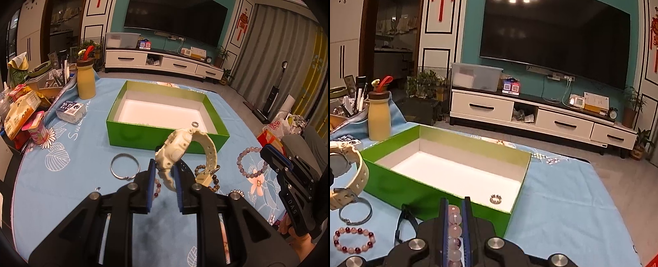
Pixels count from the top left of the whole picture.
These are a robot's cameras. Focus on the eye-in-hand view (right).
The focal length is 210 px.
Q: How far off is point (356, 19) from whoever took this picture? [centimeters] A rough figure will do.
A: 201 cm.
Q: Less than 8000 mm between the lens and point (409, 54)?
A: Yes.
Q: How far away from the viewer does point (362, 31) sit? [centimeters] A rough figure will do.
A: 208 cm.
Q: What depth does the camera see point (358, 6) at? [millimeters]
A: 1943 mm.
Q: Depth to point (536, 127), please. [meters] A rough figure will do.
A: 2.00 m.
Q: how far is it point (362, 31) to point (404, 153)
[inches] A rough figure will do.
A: 103 in.
